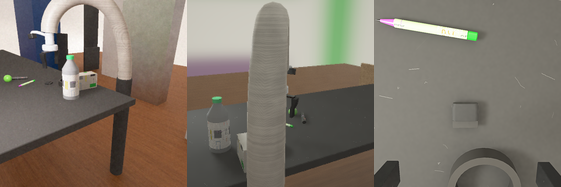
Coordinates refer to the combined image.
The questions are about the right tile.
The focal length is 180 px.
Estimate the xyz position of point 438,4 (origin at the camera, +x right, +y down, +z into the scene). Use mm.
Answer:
(-34, -103, 209)

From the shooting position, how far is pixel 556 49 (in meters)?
0.216

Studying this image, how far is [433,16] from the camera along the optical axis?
0.211 meters

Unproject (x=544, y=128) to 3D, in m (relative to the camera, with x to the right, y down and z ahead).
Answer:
(0.102, 0.046, 0.237)

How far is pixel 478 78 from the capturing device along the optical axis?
0.225m

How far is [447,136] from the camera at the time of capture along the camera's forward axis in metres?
0.242

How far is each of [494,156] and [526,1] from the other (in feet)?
0.623

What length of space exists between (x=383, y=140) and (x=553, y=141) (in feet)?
0.754

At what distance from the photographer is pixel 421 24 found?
0.673 feet

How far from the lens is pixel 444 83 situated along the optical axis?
0.227 meters

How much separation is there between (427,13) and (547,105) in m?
0.187

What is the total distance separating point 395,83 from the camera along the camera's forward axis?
229 millimetres

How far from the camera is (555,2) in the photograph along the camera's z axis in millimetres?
205

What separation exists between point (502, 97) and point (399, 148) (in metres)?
0.154
